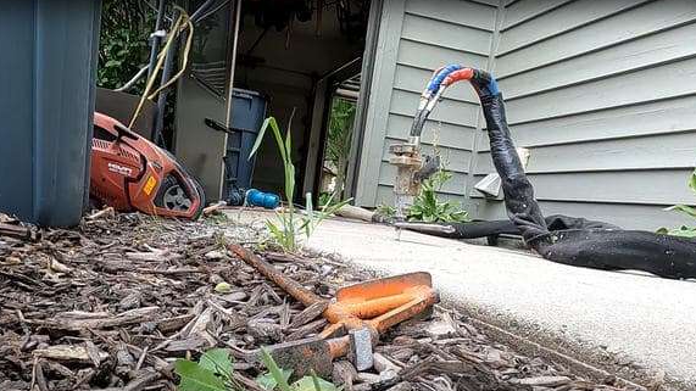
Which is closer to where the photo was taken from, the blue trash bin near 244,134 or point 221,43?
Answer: point 221,43
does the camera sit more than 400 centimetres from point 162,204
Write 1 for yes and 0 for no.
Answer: 0
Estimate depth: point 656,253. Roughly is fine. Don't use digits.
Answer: one hundred twenty-six centimetres
